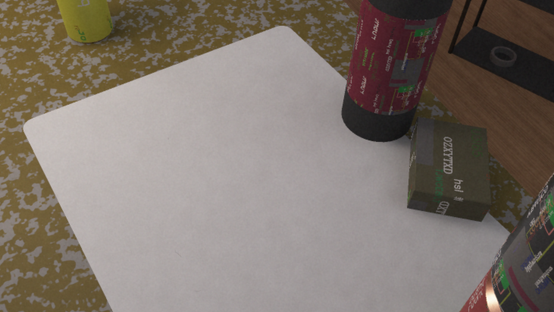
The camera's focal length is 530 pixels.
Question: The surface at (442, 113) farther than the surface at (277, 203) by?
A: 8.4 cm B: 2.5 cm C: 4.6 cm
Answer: A

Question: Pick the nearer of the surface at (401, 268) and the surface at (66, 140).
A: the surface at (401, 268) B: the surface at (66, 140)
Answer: A

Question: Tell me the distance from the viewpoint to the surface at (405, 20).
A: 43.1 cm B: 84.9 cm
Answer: A

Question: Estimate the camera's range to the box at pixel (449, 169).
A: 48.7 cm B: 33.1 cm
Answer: A

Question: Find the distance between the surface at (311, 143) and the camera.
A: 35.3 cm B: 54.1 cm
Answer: B

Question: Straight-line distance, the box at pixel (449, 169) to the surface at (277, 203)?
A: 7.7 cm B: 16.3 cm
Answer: B

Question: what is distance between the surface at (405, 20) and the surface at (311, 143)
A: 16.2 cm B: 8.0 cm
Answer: A

